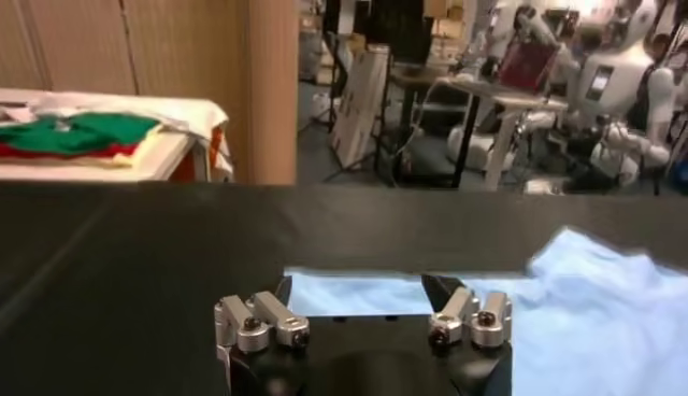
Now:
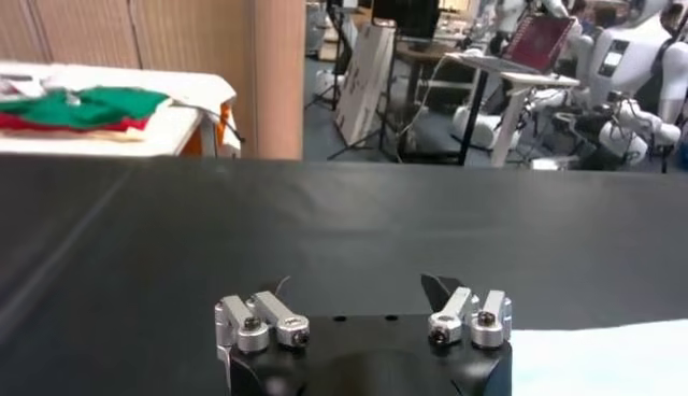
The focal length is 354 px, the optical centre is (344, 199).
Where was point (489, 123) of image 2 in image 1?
[483, 145]
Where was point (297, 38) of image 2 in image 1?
[291, 64]
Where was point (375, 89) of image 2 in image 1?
[370, 113]
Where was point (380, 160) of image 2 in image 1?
[374, 183]
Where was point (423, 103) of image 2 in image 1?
[417, 126]
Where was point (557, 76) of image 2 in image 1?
[546, 101]
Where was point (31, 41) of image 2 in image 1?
[31, 68]
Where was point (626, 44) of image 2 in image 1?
[611, 69]
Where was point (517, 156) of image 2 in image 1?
[511, 178]
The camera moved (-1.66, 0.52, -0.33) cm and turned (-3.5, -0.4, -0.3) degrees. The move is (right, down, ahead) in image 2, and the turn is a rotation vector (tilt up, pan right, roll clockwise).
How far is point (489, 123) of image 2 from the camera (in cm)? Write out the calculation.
Same point in image 1: (483, 145)
Lens distortion: small
With the camera's turn undone = (483, 145) rotated by (3.5, 0.4, 0.3) degrees = (488, 123)
Disparity in x = 488 - 489 = -1 px, too small to triangulate
Depth by eye: about 274.9 cm
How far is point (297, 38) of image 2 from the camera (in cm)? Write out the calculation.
Same point in image 1: (291, 64)
Lens distortion: small
With the camera's turn undone = (291, 64) rotated by (3.5, 0.4, 0.3) degrees = (293, 38)
Disparity in x = 293 - 297 = -4 px, too small to triangulate
Depth by eye: about 132.2 cm
